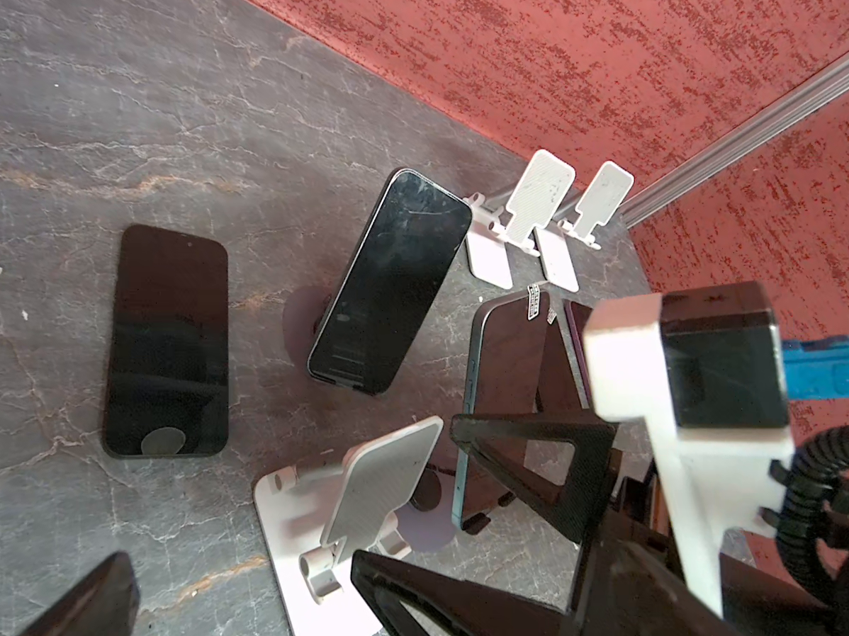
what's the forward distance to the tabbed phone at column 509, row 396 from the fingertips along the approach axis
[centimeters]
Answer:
about 18.5 centimeters
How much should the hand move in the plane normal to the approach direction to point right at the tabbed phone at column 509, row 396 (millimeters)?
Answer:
right 89 millimeters, down 99 millimeters
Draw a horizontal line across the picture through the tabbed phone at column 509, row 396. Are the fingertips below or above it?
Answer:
below
